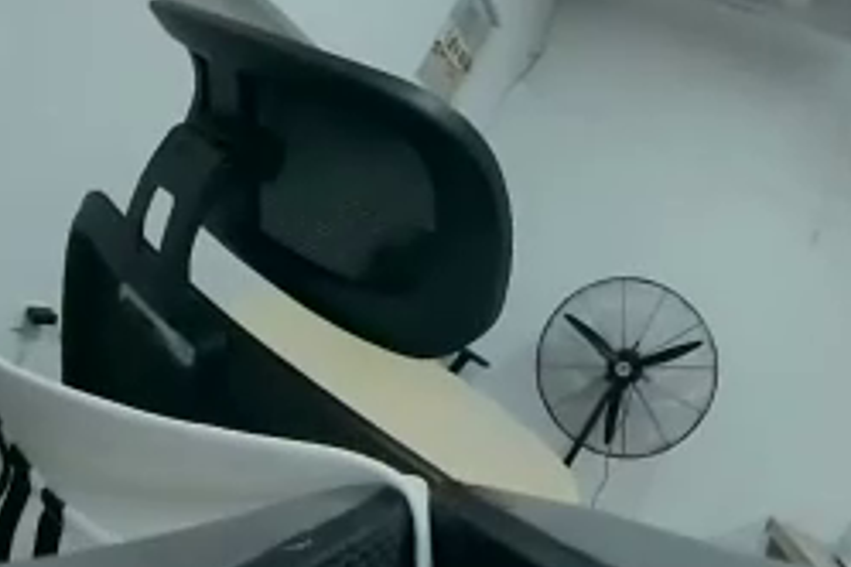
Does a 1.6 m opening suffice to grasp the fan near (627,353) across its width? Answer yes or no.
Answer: Yes.
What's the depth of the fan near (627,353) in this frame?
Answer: 2.16 m.
